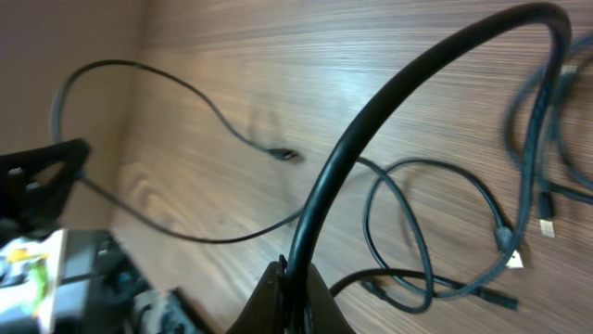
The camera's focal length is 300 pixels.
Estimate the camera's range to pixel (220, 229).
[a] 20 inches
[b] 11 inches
[a] 20 inches
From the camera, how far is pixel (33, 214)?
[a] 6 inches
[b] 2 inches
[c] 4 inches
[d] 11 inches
[d] 11 inches
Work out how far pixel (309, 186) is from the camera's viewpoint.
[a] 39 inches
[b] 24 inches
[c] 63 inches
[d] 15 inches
[d] 15 inches
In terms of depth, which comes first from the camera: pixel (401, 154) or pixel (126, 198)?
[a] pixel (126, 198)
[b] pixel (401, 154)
[b] pixel (401, 154)
